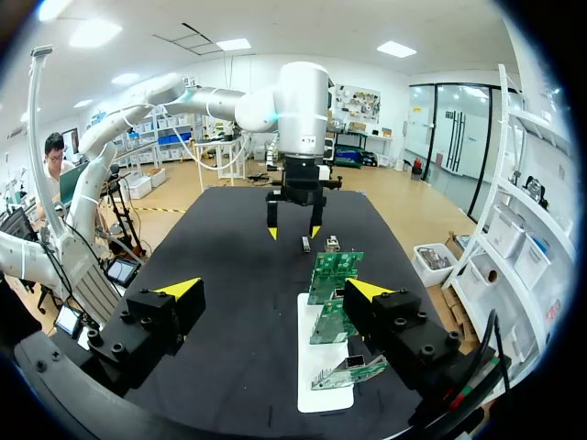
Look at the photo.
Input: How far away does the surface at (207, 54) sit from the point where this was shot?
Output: Around 2.830 m.
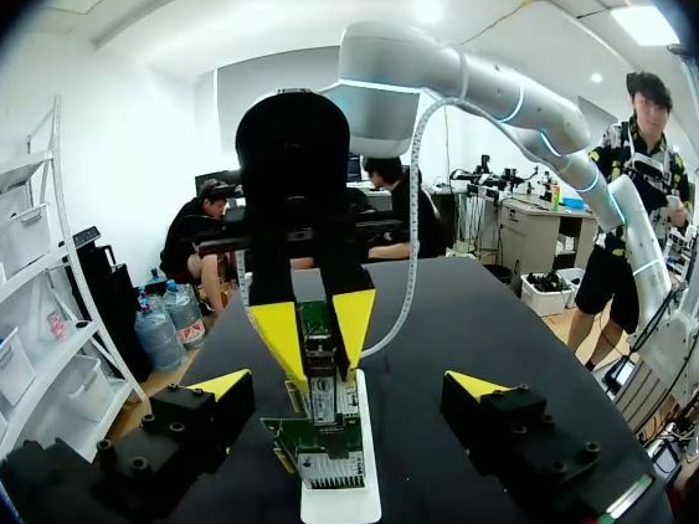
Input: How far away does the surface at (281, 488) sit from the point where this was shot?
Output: Around 0.194 m.
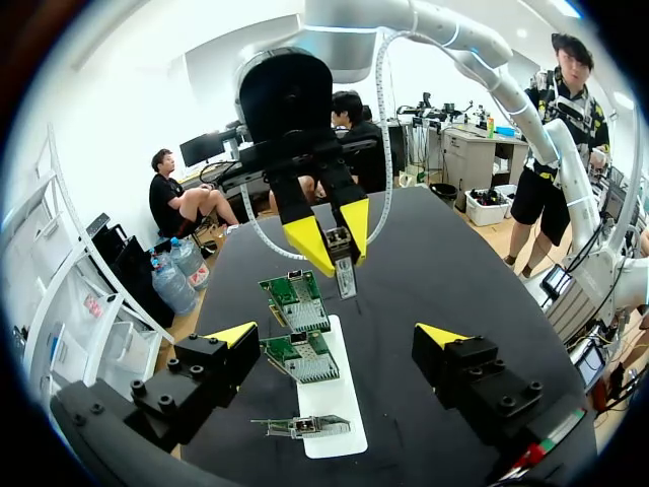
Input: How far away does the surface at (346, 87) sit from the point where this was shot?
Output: Around 2.108 m.
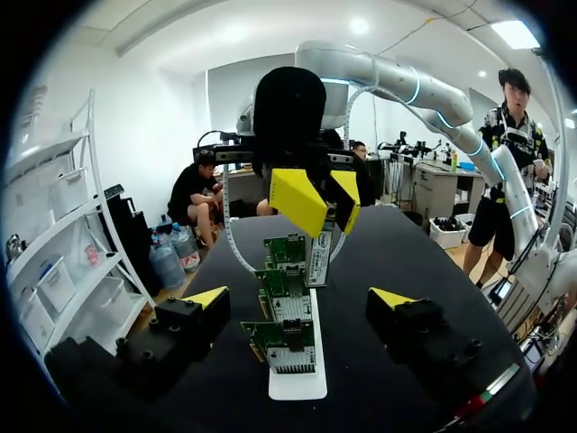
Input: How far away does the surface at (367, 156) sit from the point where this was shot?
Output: Around 2.448 m.
